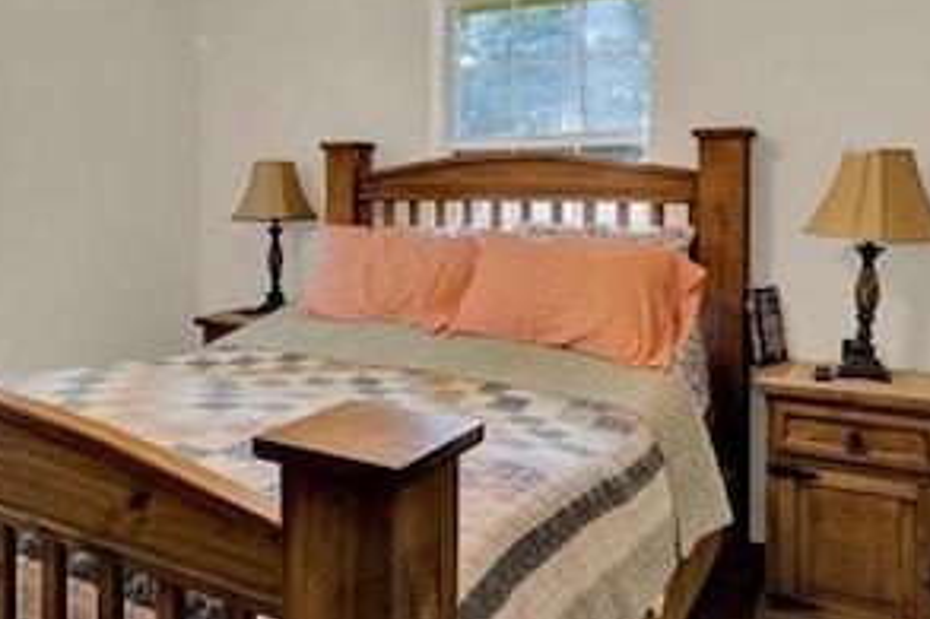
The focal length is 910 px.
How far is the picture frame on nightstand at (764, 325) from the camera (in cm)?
289.8
